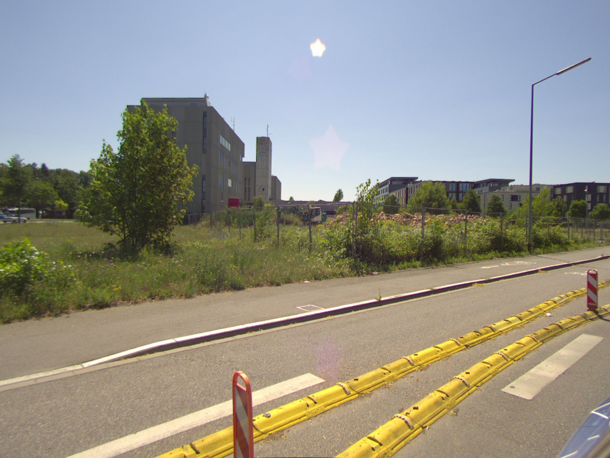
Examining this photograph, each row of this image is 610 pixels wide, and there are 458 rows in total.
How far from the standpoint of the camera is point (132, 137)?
41.5 feet

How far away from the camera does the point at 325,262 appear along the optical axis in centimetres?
1052

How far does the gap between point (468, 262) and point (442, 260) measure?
108 centimetres

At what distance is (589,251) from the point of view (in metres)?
22.0

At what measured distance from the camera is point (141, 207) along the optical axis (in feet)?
40.6

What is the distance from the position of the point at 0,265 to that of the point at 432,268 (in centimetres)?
1086

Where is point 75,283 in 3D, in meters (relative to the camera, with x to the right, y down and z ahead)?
(-4.11, 0.93, 6.73)

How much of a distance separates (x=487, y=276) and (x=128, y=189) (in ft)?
38.9

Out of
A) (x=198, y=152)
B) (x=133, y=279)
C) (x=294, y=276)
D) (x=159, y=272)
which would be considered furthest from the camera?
(x=198, y=152)

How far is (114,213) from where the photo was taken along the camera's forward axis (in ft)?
41.8

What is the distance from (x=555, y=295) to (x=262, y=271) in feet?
21.3

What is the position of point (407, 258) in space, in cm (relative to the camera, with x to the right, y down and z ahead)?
(351, 97, 1306)

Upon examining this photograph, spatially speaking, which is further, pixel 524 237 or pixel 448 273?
pixel 524 237

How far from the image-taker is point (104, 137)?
13591mm

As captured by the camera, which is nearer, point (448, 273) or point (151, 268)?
point (151, 268)

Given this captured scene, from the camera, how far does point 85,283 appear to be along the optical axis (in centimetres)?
713

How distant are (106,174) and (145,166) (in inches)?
93.3

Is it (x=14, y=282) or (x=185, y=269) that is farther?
(x=185, y=269)

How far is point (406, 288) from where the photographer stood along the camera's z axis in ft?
27.6

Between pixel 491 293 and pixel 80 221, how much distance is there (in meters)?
12.6

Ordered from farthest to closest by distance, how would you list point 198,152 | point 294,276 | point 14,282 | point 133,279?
1. point 198,152
2. point 294,276
3. point 133,279
4. point 14,282

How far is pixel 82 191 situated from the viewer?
1305cm

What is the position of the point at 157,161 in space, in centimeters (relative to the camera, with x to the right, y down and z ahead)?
(-541, -239, 1377)
